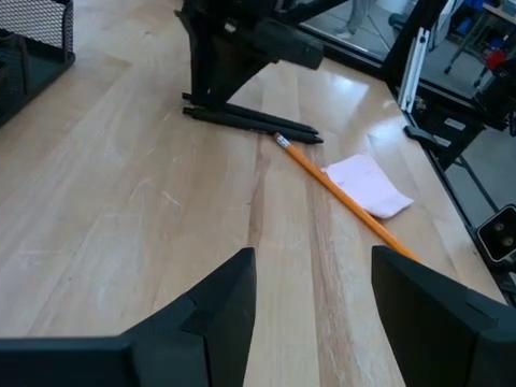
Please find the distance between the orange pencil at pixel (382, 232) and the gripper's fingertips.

~0.194 m

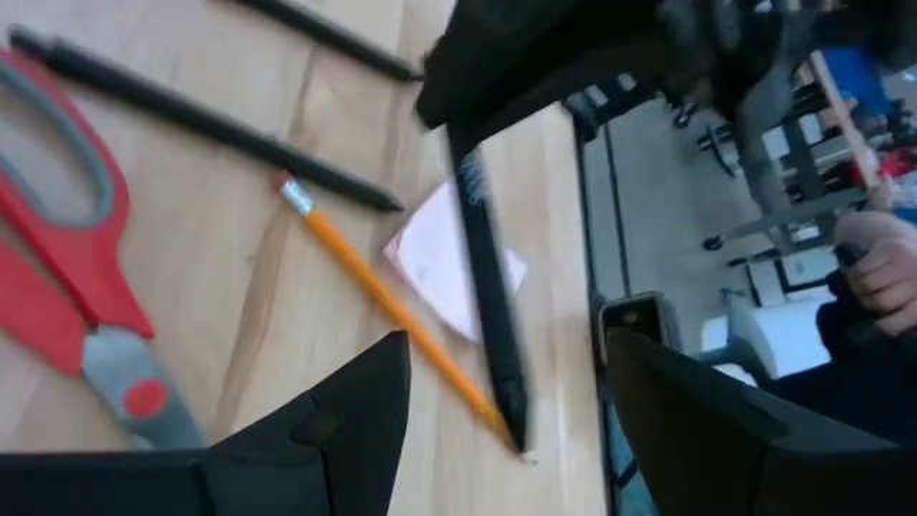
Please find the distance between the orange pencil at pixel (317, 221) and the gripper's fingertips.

~0.113 m

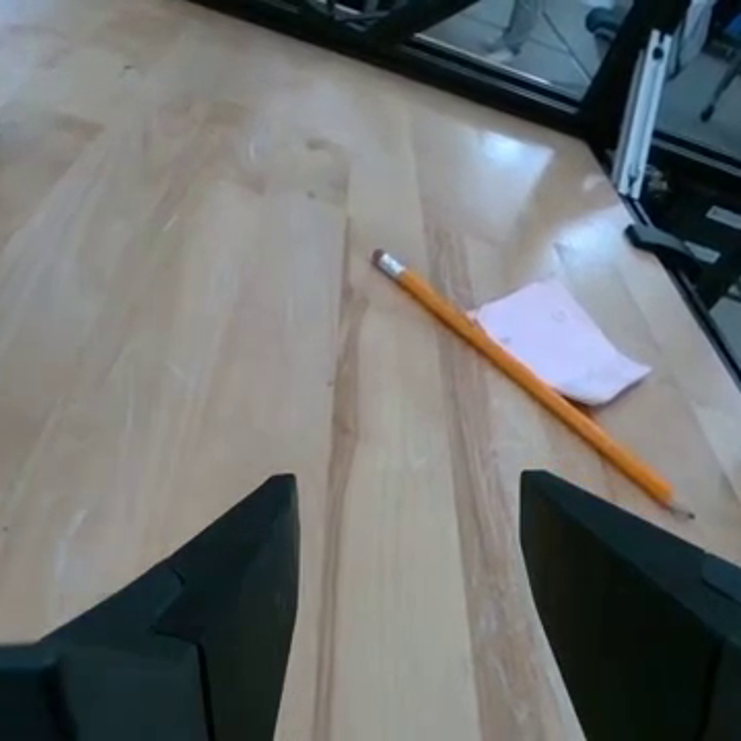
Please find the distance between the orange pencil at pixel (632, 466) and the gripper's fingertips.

~0.199 m

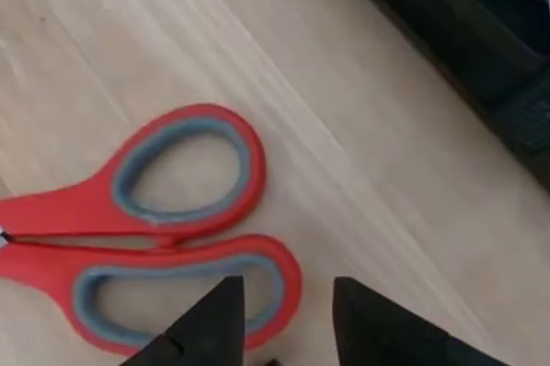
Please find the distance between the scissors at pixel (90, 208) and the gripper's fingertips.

~0.067 m

